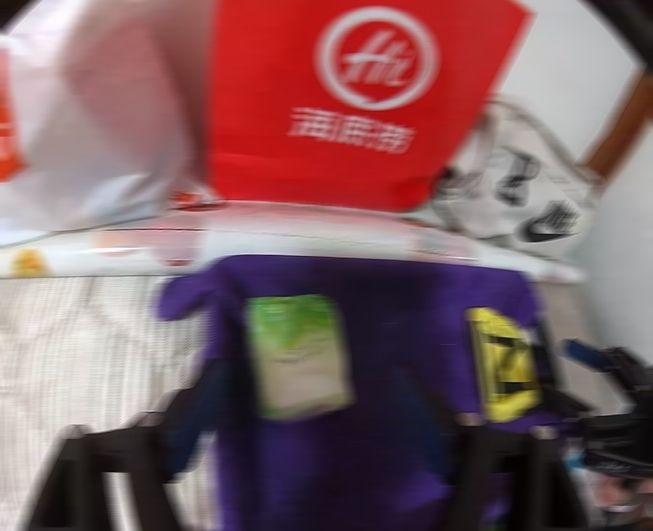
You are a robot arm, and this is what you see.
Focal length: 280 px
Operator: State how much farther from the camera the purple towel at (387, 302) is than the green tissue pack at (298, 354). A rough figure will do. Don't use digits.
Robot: Sixty-one millimetres
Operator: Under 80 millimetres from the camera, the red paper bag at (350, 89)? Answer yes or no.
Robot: No
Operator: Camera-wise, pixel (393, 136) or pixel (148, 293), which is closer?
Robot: Pixel (148, 293)
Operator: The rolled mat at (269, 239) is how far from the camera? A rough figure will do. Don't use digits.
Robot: One hundred eighty-eight millimetres
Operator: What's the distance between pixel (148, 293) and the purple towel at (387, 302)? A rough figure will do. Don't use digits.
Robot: One hundred eighty-six millimetres
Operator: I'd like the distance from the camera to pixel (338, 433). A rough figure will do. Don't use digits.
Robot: One hundred fifty-seven millimetres
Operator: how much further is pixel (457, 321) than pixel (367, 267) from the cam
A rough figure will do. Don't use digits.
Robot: Thirty-two millimetres
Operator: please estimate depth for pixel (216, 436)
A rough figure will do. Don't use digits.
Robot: One hundred thirteen millimetres
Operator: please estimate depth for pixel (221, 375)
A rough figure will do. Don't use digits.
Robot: One hundred two millimetres
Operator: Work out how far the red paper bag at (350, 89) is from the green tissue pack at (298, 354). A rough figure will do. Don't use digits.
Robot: One hundred eighty-six millimetres
